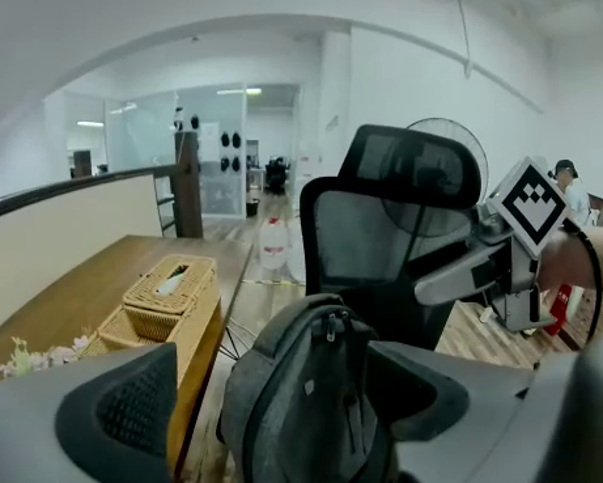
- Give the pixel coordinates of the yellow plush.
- The camera can't see the yellow plush from here.
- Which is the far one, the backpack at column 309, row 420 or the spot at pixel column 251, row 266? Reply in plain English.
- The spot at pixel column 251, row 266 is more distant.
